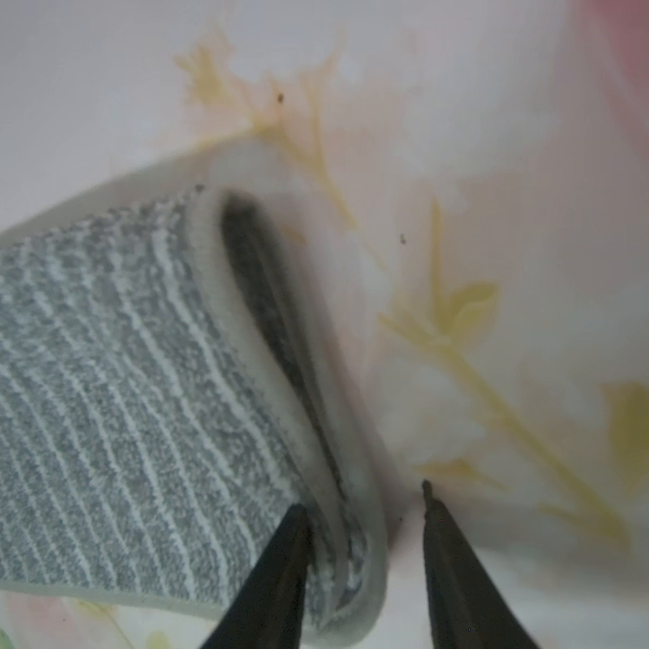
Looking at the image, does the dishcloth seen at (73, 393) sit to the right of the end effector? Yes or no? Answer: No.
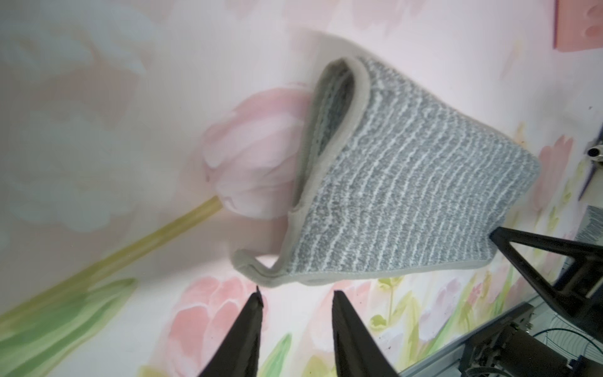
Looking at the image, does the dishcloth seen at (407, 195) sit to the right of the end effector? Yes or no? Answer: Yes.
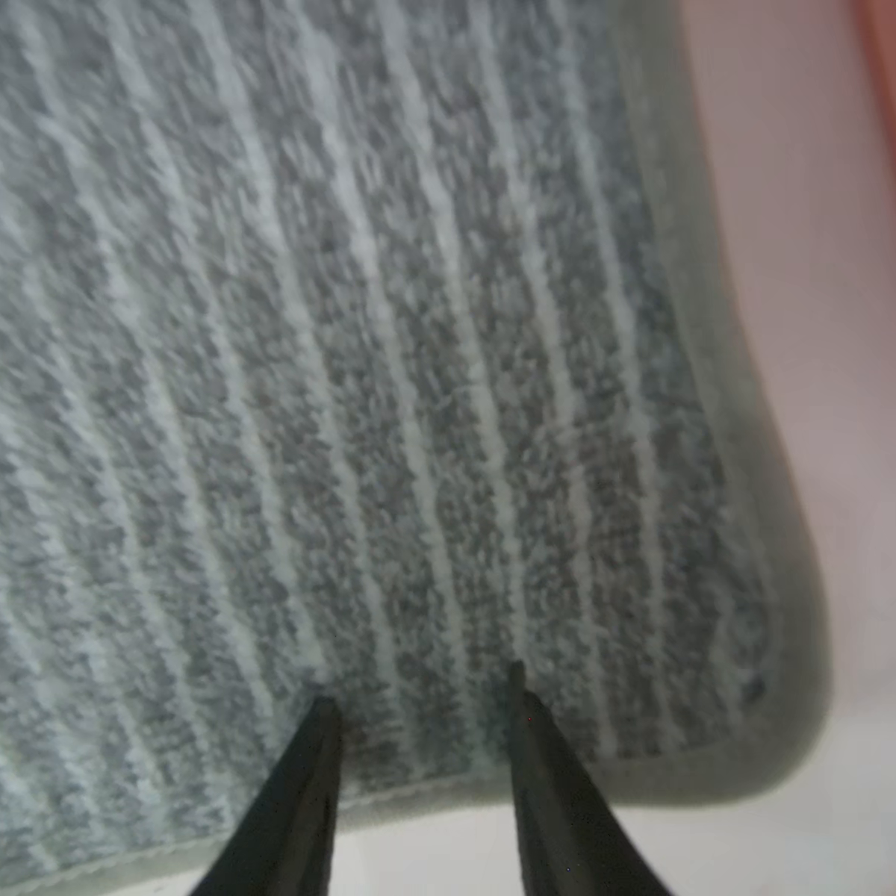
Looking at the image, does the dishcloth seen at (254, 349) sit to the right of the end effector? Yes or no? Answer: No.
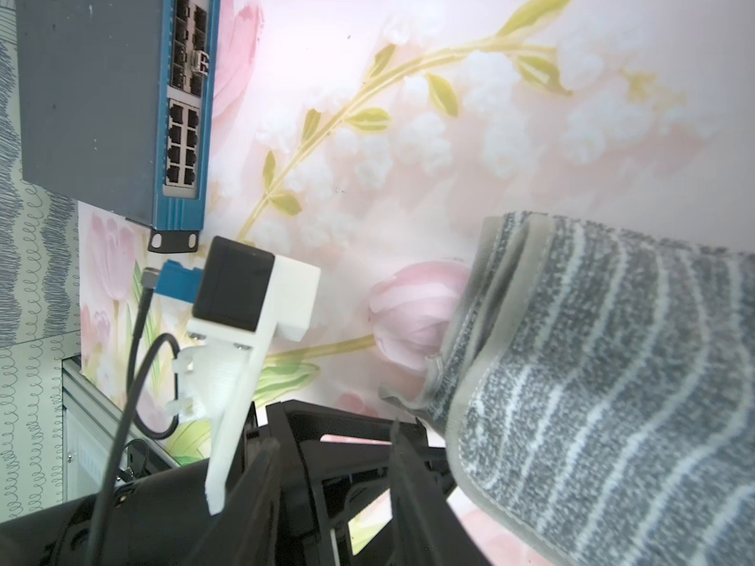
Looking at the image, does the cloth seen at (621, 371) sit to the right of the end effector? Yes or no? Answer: Yes.
